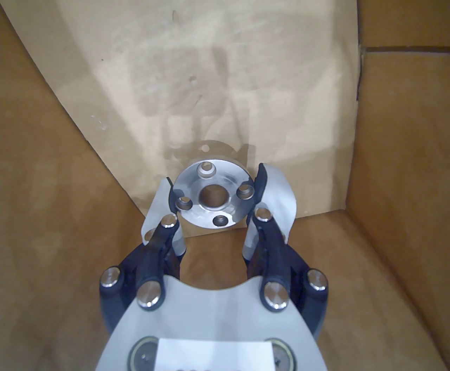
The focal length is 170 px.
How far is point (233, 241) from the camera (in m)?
0.20
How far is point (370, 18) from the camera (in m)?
0.08
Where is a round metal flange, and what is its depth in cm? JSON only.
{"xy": [214, 191], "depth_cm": 11.9}
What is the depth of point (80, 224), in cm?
11.9
